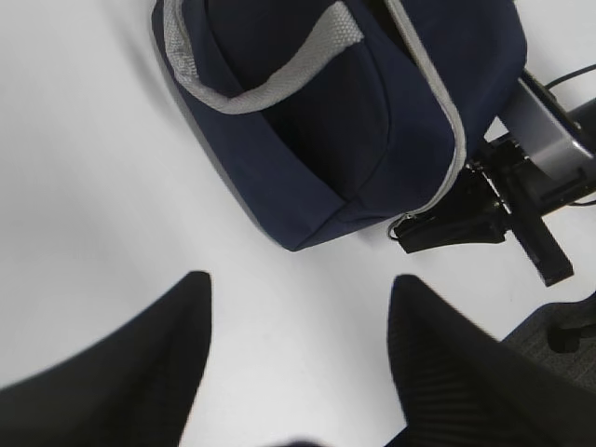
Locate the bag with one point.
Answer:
(317, 140)

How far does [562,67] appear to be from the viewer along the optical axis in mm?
507

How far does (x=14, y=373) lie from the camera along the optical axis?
0.324 metres

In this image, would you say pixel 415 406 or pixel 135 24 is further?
pixel 135 24

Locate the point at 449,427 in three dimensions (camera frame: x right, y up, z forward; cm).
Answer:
(2.8, -4.1, 8.7)

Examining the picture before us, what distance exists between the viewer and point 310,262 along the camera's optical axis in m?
0.408

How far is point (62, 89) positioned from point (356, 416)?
0.357 meters

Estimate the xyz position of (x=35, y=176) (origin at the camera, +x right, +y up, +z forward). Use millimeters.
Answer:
(-198, 24, 350)

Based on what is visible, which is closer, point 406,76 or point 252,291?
point 406,76

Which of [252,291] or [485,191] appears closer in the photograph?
[485,191]

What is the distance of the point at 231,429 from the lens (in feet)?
1.208

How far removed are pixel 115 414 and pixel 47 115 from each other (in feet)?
1.158

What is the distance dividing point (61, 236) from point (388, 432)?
0.306 metres

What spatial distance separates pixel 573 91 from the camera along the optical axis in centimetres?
50.1

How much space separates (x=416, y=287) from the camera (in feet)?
0.365

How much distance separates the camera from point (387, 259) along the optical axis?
41.5 centimetres

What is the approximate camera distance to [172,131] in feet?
1.236

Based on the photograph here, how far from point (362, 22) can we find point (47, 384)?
17.7cm
